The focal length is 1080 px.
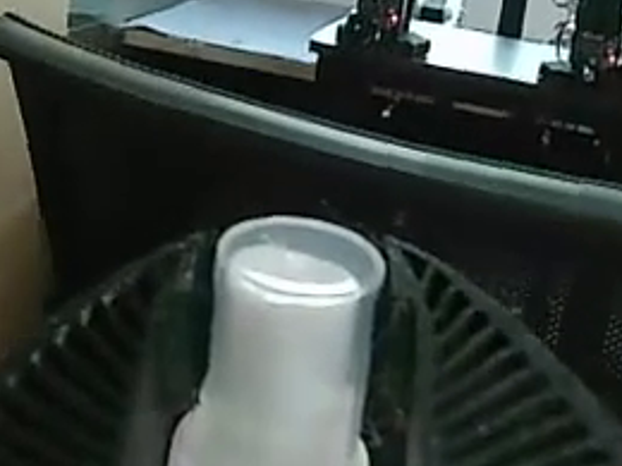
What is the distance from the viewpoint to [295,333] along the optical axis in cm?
12.6

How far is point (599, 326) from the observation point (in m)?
0.545

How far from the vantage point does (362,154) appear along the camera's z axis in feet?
1.618

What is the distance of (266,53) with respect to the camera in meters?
1.572

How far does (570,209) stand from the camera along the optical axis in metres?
0.484

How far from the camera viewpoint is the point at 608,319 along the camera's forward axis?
54.1cm

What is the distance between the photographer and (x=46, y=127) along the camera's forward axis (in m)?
0.563
